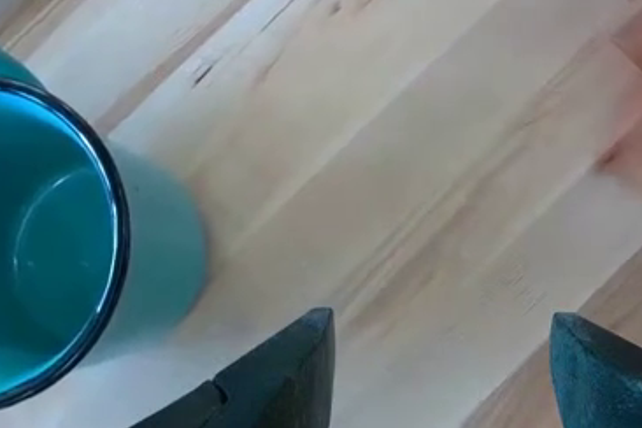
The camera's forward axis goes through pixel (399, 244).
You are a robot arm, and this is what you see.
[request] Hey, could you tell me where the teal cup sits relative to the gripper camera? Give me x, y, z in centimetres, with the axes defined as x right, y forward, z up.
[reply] (-17.9, 26.7, -0.2)
